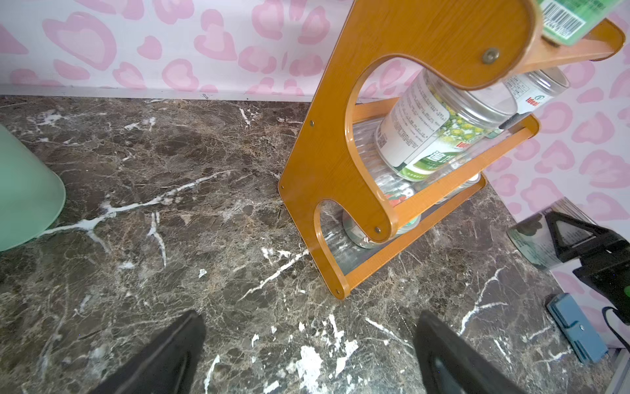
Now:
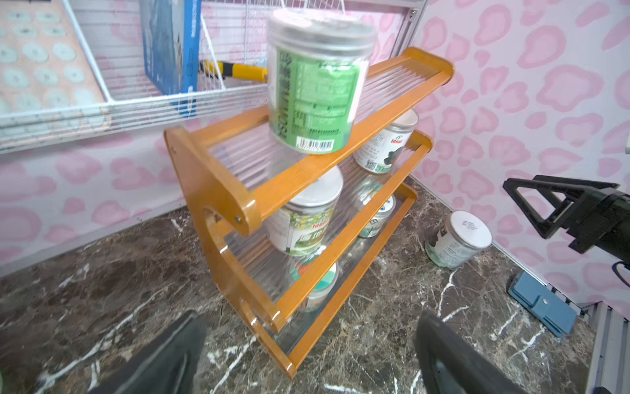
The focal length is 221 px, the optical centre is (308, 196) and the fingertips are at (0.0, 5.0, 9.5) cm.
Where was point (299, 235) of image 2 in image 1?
[433, 150]
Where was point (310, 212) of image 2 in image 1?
[478, 121]
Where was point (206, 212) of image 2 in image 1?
[367, 73]
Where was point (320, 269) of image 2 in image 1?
[423, 204]
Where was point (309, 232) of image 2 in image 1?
[446, 151]
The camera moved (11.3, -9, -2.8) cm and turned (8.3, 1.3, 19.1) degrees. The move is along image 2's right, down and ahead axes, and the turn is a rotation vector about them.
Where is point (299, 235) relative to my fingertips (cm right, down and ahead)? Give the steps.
In image 1: (433, 150)
Lens distortion: small
Without the rotation = (433, 150) rotated by (-8.3, -1.3, -19.1) degrees = (407, 147)
Parallax in x = 407 - 299 = 108 px
Pixels from centre = 407 - 308 = 99 px
Depth = (focal length · move right - pixels from centre · move ahead) / parallax = (221 · 11.3 - 99 · (-2.8)) / 108 = (2497.3 - (-277.2)) / 108 = 2774.5 / 108 = 25.7 cm
Right of the camera ≈ -1.0 cm
Down from the camera ≈ 4.3 cm
Offset = (right, down, depth) - fingertips = (-1.0, 4.3, 25.7) - (0.0, 5.0, 9.5) = (-1.0, -0.7, 16.2) cm
Between the fingers? no
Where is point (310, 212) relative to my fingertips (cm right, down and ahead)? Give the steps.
In image 1: (478, 121)
Lens distortion: small
Without the rotation = (478, 121) rotated by (-8.3, -1.3, -19.1) degrees = (435, 109)
Parallax in x = 435 - 310 = 125 px
Pixels from centre = 435 - 308 = 127 px
Depth = (focal length · move right - pixels from centre · move ahead) / parallax = (221 · 11.3 - 127 · (-2.8)) / 125 = (2497.3 - (-355.6)) / 125 = 2852.9 / 125 = 22.8 cm
Right of the camera = (x - centre x) · depth / focal length = (310 - 308) · 22.8 / 221 = 0.2 cm
Down from the camera = (y - centre y) · depth / focal length = (212 - 196) · 22.8 / 221 = 1.7 cm
Offset = (right, down, depth) - fingertips = (0.2, 1.7, 22.8) - (0.0, 5.0, 9.5) = (0.2, -3.3, 13.3) cm
Between the fingers? no
